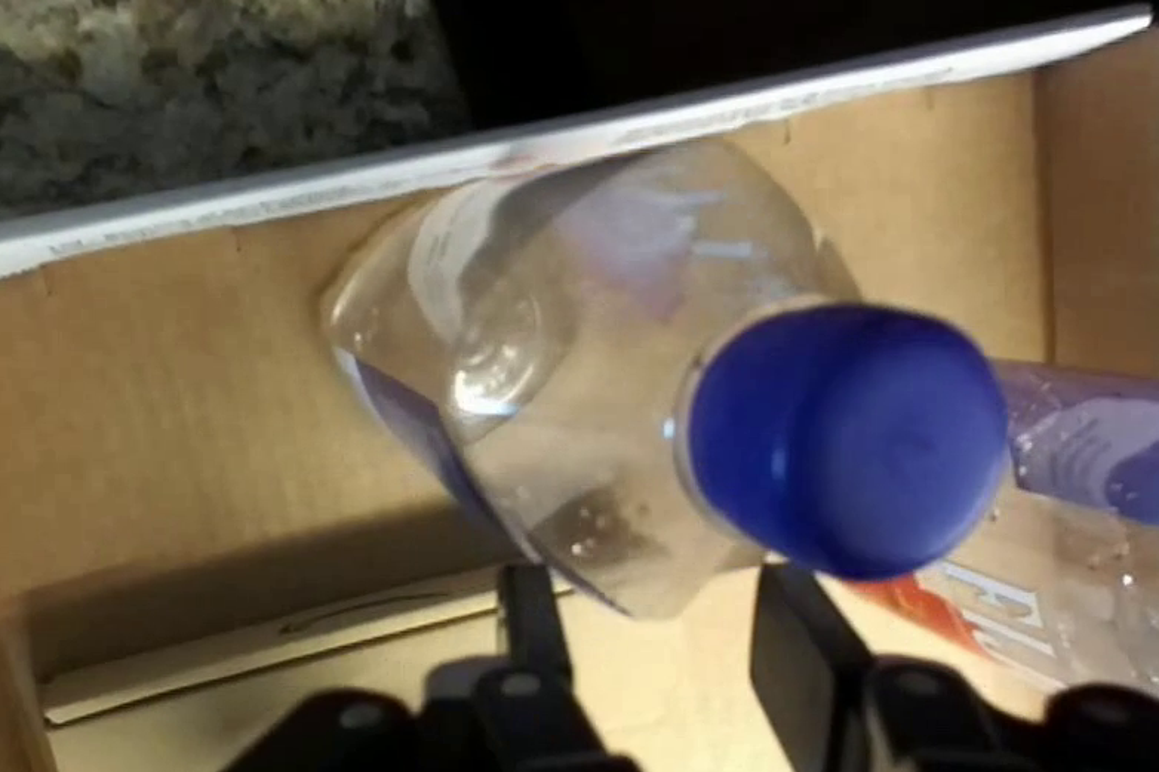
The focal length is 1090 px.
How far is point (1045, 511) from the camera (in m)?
0.221
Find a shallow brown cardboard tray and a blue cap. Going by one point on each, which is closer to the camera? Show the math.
Shallow brown cardboard tray: pixel (137, 486), depth ≈ 27.0 cm
Blue cap: pixel (848, 417), depth ≈ 11.1 cm
Compare the depths: 11.1 < 27.0
Answer: blue cap
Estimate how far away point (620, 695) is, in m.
0.293
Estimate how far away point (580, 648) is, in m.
0.285
